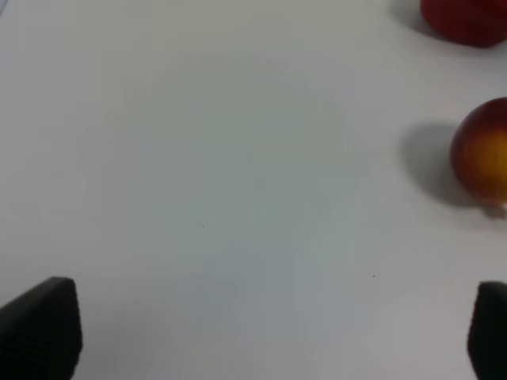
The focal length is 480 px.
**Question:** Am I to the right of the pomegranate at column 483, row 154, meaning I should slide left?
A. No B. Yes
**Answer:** A.

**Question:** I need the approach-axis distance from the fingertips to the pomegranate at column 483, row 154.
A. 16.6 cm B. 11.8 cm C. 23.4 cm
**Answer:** C.

